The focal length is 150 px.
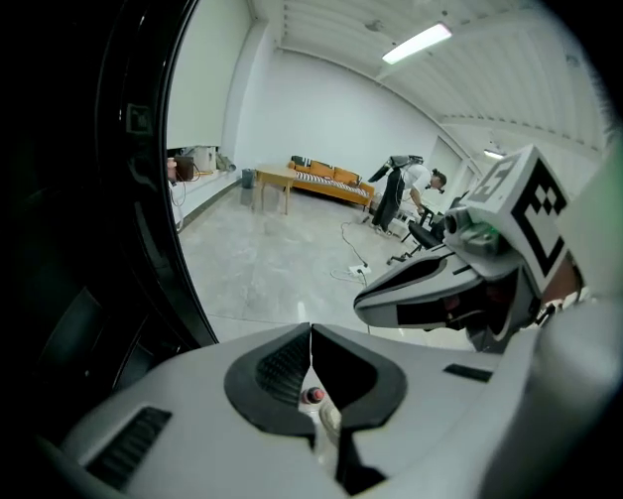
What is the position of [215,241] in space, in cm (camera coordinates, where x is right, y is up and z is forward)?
(-77.8, 6.3, 108.8)

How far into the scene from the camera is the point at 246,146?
2178 mm

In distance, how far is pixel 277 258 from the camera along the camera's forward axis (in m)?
1.144

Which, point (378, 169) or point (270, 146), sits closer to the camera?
point (270, 146)

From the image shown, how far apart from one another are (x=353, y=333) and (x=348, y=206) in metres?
3.342

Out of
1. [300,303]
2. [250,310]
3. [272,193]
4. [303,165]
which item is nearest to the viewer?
[250,310]

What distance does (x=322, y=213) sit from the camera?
7.493 feet

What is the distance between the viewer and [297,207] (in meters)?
2.191

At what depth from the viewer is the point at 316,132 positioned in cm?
256.9

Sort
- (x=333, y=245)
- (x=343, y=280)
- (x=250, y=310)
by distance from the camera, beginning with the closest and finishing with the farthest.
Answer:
(x=250, y=310)
(x=343, y=280)
(x=333, y=245)

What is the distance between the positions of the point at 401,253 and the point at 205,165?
2596 millimetres

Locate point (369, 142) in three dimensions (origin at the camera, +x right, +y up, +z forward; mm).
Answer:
(1298, 2386, 2770)

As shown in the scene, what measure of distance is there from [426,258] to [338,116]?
356.8 centimetres

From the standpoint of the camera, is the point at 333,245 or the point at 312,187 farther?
the point at 312,187

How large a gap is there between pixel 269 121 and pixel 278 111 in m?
0.261

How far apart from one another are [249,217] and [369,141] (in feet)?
10.140

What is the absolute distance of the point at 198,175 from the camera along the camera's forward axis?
1.081 meters

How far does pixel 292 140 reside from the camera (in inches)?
102.70

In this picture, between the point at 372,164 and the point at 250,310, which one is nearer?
the point at 250,310

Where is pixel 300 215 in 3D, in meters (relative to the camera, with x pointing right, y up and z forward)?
(-0.154, 0.456, 1.971)

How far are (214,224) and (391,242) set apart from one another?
91.91 inches

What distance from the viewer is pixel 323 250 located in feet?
4.682

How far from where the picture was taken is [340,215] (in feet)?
8.056
